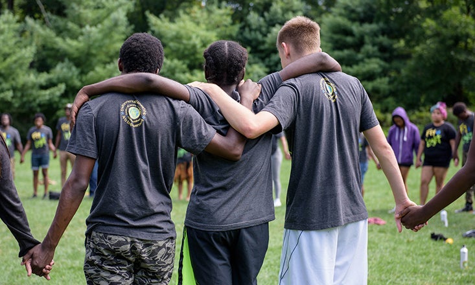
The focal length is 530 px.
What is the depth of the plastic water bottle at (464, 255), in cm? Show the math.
Opposite edges: (464, 245), (463, 268)
Actual size ≈ 29.5 cm
Apparent size = √((464 - 463)² + (268 - 245)²) = 23 px
Distance = focal length · actual size / apparent size = 530 · 29.5 / 23 = 679.8 cm
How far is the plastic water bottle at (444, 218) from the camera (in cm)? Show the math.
Opposite edges: (444, 209), (445, 227)
Actual size ≈ 31.8 cm
Apparent size = √((445 - 444)² + (227 - 209)²) = 18 px
Distance = focal length · actual size / apparent size = 530 · 31.8 / 18 = 936.3 cm
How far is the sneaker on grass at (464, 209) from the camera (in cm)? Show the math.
Opposite edges: (455, 210), (473, 209)
Actual size ≈ 38.4 cm
Apparent size = √((473 - 455)² + (210 - 209)²) = 18 px
Distance = focal length · actual size / apparent size = 530 · 38.4 / 18 = 1130.7 cm
